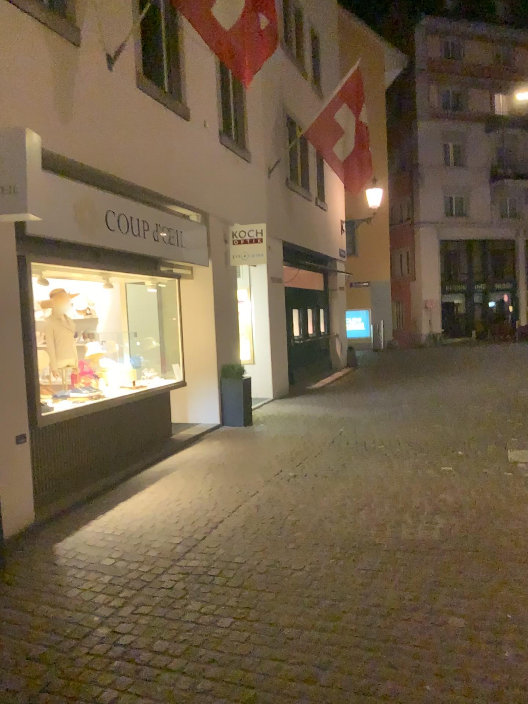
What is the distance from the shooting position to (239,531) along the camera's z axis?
172 inches

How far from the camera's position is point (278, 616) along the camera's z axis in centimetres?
312

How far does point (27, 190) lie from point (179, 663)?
3.10 meters

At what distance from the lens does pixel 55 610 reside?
339 centimetres

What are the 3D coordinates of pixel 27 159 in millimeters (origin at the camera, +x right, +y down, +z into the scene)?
(-1607, -1262, 3988)

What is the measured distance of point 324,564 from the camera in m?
3.70

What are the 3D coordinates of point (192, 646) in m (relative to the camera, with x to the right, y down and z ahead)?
(-0.35, 1.51, 2.93)

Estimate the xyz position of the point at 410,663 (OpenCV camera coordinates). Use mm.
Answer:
(659, 1428, 2619)

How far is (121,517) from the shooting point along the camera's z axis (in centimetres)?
476

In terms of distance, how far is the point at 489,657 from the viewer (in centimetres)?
260

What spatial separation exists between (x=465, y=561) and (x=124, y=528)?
2.51 meters

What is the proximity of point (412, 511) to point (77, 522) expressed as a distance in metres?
2.63

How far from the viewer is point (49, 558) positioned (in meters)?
4.04

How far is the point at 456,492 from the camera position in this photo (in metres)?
4.78

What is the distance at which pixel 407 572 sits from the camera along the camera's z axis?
3.49 metres
